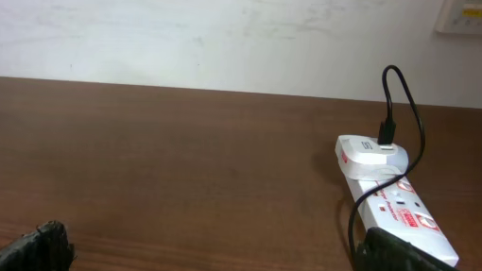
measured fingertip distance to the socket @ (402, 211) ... 28.5 cm
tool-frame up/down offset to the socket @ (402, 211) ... 13.3 cm down
